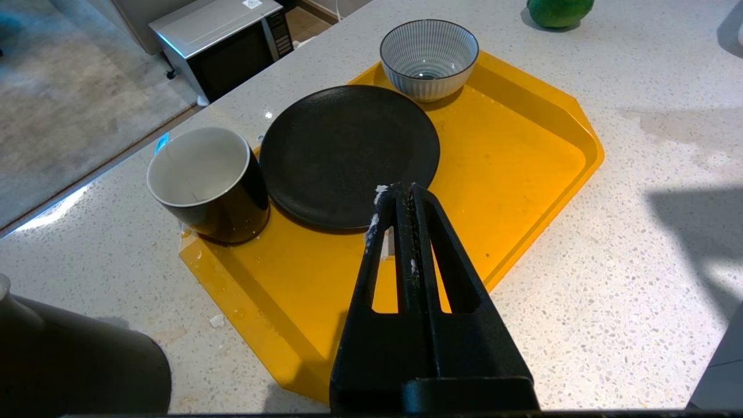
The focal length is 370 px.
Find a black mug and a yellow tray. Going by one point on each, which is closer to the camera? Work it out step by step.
Black mug: pixel (205, 176), depth ≈ 37.4 cm
Yellow tray: pixel (522, 152), depth ≈ 43.4 cm
Comparison: 37.4 < 43.4
Closer: black mug
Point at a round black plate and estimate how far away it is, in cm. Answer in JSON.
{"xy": [352, 140], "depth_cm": 44.4}
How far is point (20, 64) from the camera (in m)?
2.199
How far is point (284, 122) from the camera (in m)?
0.447
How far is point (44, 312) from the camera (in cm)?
24.6
